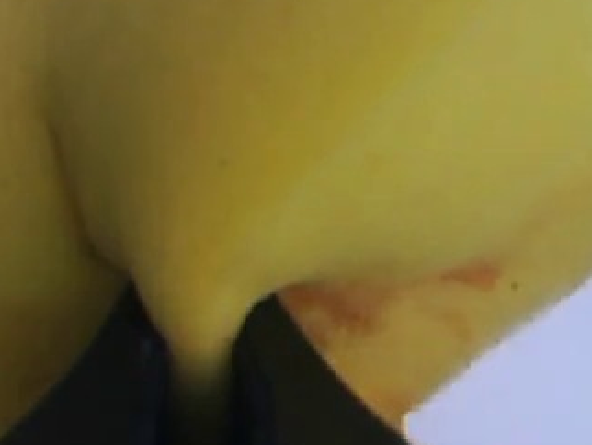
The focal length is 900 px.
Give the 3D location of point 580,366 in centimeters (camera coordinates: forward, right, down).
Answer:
(22.4, 6.5, 3.3)

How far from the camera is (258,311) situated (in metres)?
0.111

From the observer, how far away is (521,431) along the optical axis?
219 millimetres

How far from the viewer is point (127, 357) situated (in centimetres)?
9.5

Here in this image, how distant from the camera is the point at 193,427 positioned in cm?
10.1

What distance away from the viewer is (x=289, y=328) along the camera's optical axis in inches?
4.21

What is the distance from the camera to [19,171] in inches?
5.01

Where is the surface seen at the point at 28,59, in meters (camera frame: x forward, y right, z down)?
(0.126, -0.038, -0.023)

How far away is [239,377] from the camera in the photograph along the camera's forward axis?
0.094m

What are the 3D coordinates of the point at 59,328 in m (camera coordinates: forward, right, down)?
(0.131, -0.034, 0.016)

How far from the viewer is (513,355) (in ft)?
0.727

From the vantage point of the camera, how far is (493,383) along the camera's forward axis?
21.9 centimetres

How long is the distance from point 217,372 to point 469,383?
131 mm

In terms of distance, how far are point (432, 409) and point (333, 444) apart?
0.460 feet
